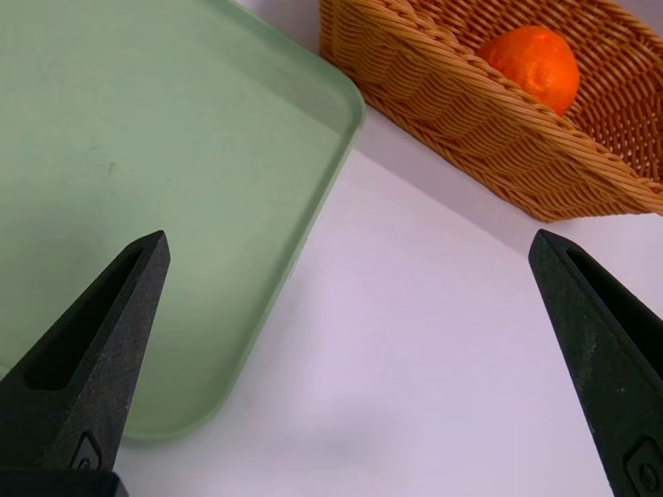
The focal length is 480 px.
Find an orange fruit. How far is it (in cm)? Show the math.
Pixel: (528, 53)
Edge pixels: (504, 34), (577, 90)
Size in the image = sqrt((577 - 504)^2 + (90 - 34)^2) = 92 px
Physical size ≈ 6.1 cm
Depth = focal length * physical size / size in the image = 480 * 6.1 / 92 = 31.8 cm
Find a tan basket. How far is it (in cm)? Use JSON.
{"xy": [600, 161], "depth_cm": 27.2}
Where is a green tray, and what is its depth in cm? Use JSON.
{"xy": [60, 126], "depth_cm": 24.9}
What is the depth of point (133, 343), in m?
0.097
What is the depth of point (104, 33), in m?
0.283
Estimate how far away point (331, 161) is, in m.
0.308
